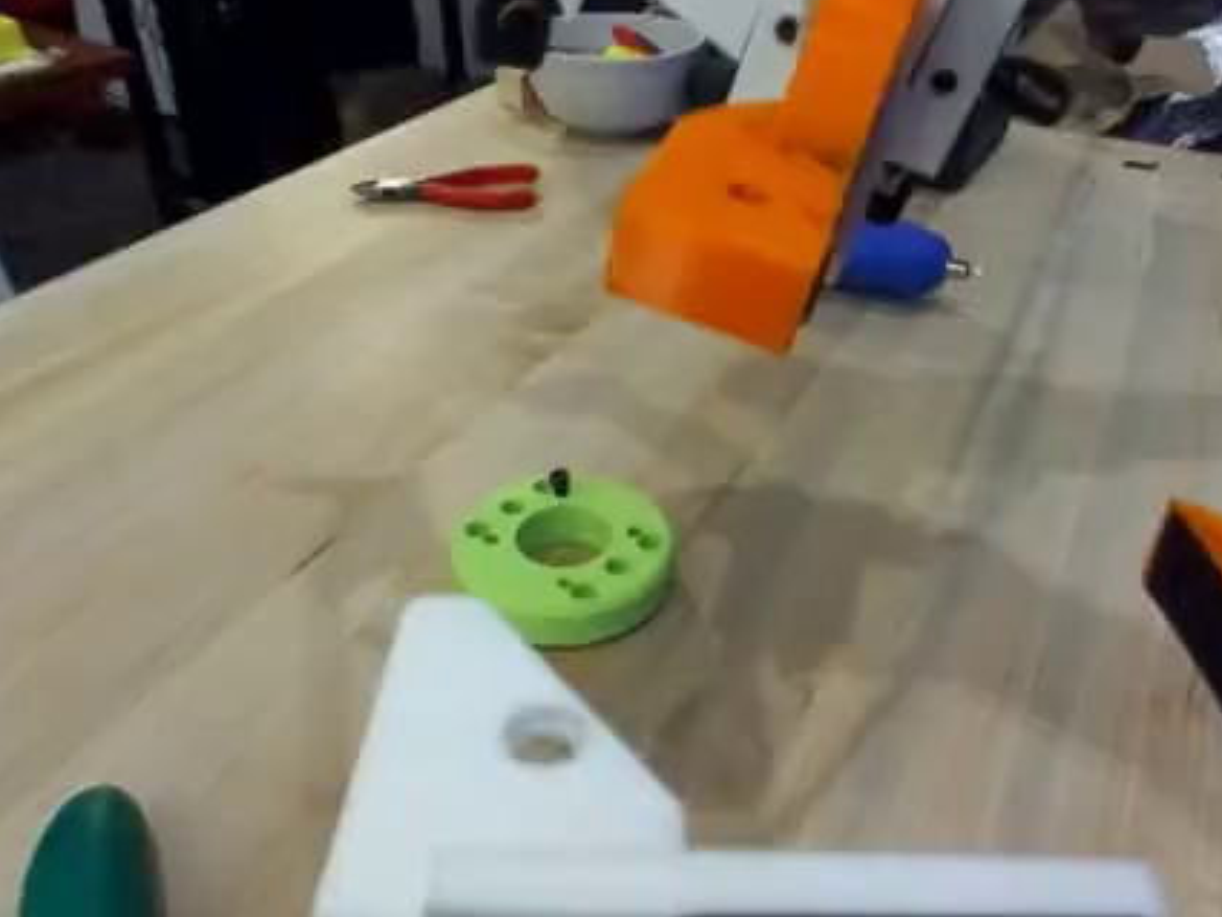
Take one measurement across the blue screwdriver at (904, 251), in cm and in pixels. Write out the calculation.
Physical size ≈ 4.5 cm
Edges: (904, 222), (904, 300)
Size in the image = 300 − 222 = 78 px
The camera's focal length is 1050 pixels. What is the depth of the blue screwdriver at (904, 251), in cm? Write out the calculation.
Depth = focal length × physical size ÷ size in the image = 1050 × 4.5 ÷ 78 = 60.6 cm
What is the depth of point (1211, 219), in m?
0.752
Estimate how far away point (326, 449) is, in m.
0.499
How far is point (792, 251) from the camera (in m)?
0.189
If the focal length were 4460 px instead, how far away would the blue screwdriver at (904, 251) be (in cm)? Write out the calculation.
Depth = focal length × physical size ÷ size in the image = 4460 × 4.5 ÷ 78 = 257.3 cm
